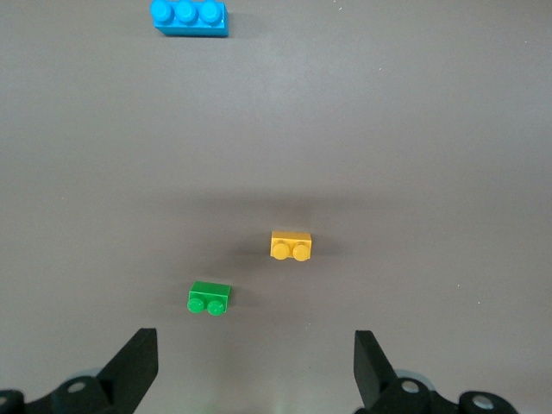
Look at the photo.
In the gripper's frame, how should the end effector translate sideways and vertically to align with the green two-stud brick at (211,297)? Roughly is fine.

left 10cm / down 11cm

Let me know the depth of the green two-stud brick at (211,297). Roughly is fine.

54cm

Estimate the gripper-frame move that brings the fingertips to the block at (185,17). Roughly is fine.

left 11cm / up 29cm / forward 29cm

